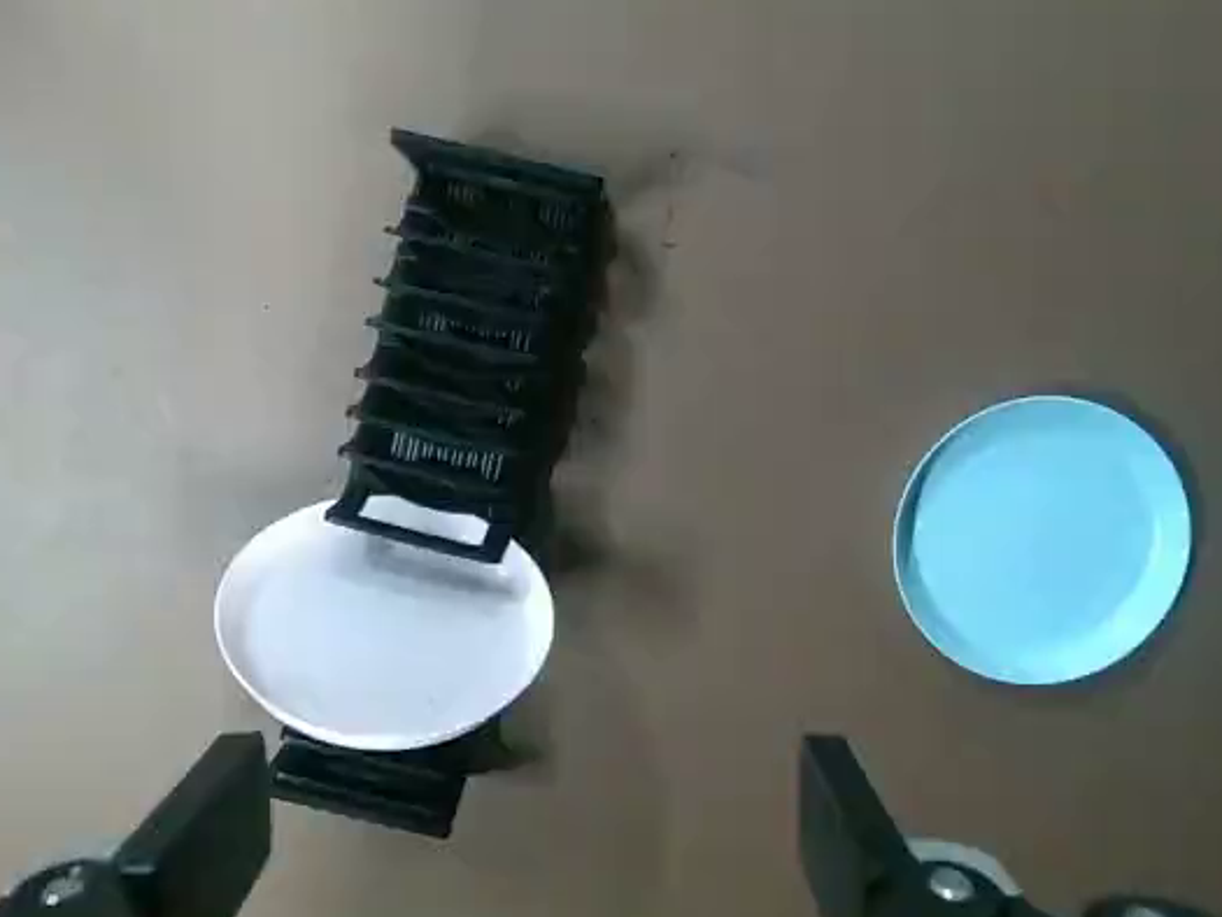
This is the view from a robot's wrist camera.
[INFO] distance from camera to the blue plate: 0.569m
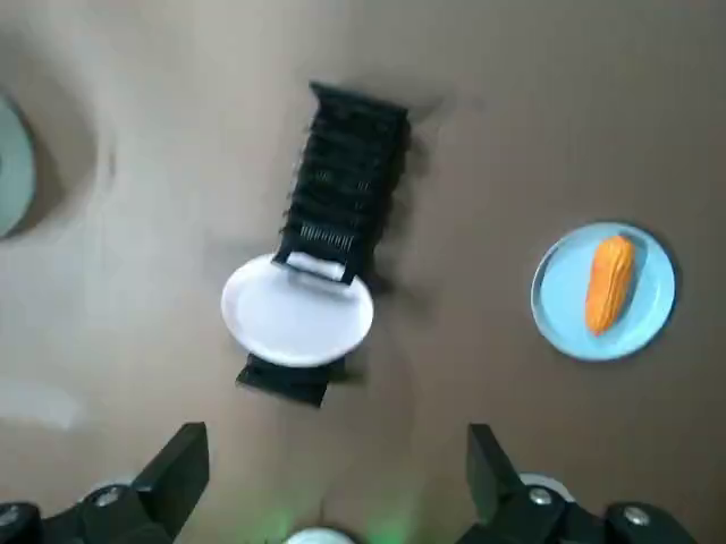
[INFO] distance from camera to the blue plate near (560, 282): 0.595m
